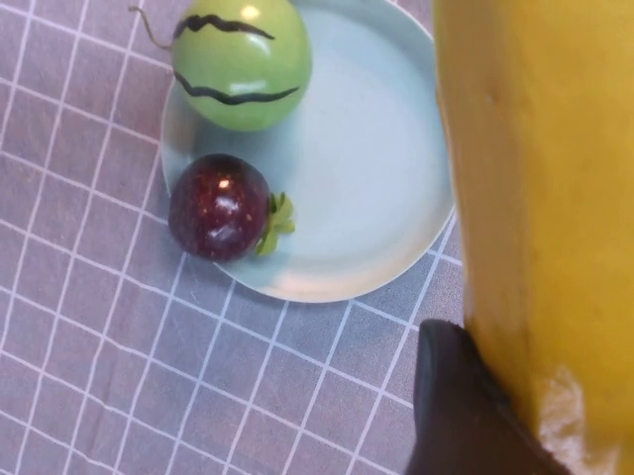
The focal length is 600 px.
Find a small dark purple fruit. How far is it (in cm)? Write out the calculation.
Pixel: (217, 205)
Endpoints: (207, 259), (232, 156)
Span in the image = sqrt((232 - 207)^2 + (259 - 156)^2) = 106 px
Physical span ≈ 6.1 cm
Distance from the camera = focal length * physical span / span in the image = 600 * 6.1 / 106 = 34.5 cm
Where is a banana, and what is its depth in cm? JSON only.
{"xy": [535, 177], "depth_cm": 8.0}
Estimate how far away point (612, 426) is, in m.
0.085
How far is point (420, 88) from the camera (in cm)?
34.5
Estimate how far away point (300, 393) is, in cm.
39.7
